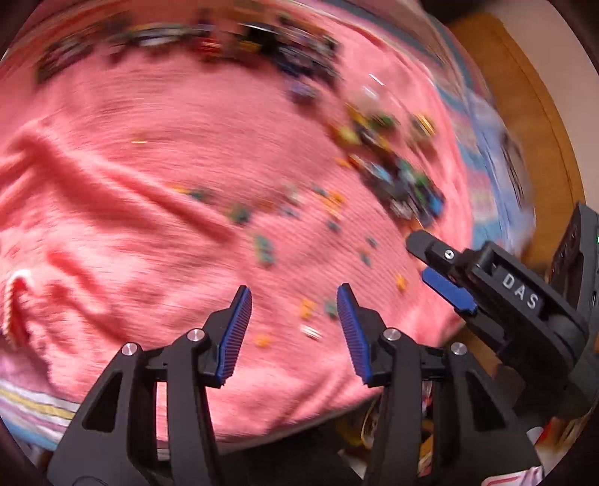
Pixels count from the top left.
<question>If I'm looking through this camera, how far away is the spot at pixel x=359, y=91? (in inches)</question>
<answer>Around 12.9 in.</answer>
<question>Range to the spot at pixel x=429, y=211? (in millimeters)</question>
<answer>Roughly 336 mm.</answer>
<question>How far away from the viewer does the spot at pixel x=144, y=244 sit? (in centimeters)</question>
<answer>It's about 17.2 cm away.</answer>
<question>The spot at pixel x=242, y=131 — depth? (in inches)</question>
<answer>About 9.2 in from the camera.</answer>
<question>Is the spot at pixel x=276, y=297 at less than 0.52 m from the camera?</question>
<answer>Yep.</answer>
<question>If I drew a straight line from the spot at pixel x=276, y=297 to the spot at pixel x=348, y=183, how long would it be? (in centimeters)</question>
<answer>approx 17.4 cm</answer>
